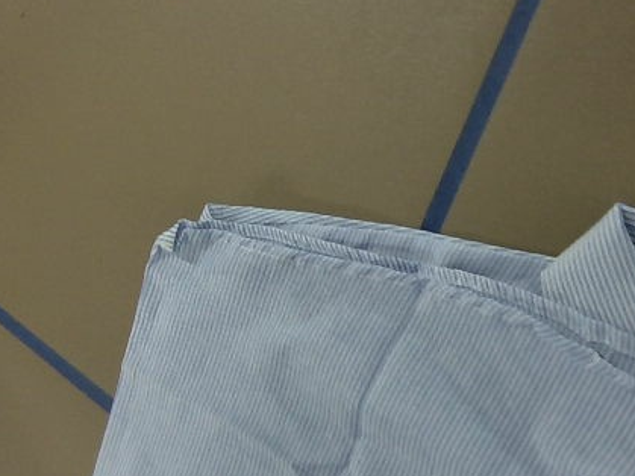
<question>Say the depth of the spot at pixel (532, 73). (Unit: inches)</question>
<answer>11.6 in.</answer>
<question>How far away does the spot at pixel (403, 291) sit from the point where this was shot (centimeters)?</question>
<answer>32.1 cm.</answer>
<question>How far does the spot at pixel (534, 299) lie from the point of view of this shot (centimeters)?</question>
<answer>28.7 cm.</answer>
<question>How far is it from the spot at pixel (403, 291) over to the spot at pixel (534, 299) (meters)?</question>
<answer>0.061 m.</answer>
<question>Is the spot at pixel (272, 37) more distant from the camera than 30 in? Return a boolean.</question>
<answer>False</answer>
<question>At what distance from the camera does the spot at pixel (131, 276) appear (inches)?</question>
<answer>16.7 in.</answer>
